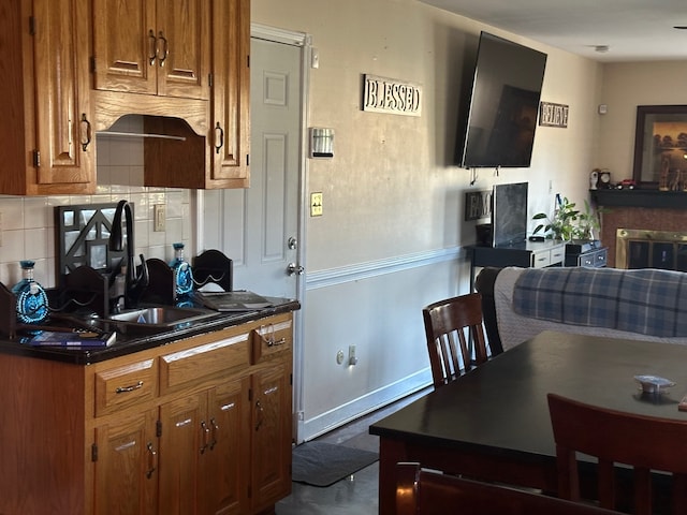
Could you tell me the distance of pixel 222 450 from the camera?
135 inches

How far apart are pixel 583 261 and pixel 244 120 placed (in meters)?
4.33

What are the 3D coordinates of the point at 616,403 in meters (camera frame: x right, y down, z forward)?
(0.74, 0.40, 2.51)

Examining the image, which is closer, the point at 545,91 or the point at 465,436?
the point at 465,436

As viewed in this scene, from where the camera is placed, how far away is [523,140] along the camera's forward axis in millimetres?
7293

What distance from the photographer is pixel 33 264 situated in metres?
3.25

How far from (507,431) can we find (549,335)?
1337mm

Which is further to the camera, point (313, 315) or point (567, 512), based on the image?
point (313, 315)

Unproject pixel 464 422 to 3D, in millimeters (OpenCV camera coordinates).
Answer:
(306, 417, 2330)

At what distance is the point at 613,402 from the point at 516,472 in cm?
52

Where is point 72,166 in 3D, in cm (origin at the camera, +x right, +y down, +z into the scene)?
(-90, -30, 307)

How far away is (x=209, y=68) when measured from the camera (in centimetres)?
365

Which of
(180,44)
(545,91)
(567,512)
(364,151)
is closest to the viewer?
(567,512)

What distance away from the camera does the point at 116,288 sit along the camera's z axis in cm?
362

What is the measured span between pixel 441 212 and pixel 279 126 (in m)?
2.04

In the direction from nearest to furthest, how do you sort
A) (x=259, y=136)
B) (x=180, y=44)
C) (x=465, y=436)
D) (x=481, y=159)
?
(x=465, y=436) → (x=180, y=44) → (x=259, y=136) → (x=481, y=159)

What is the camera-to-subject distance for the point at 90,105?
3104 millimetres

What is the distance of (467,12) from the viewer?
20.3 ft

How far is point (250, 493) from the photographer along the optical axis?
11.9 feet

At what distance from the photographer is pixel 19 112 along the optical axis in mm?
2916

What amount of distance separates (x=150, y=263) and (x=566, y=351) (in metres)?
1.65

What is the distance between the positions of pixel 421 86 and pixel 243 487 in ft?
10.4

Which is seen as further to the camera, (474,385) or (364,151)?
(364,151)
